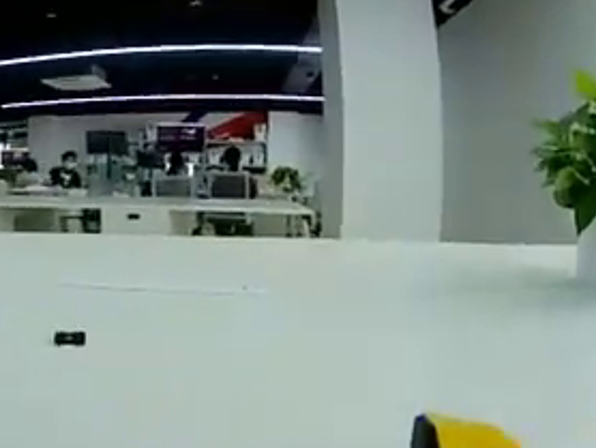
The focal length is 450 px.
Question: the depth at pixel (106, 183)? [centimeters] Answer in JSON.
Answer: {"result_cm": 461.0}

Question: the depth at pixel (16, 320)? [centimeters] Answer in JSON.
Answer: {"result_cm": 40.2}

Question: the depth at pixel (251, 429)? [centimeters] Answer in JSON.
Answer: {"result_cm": 26.3}

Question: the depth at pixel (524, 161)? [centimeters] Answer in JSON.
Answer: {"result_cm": 277.1}

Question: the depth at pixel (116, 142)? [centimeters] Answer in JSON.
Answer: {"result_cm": 457.0}

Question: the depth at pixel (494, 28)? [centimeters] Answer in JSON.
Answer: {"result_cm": 294.0}

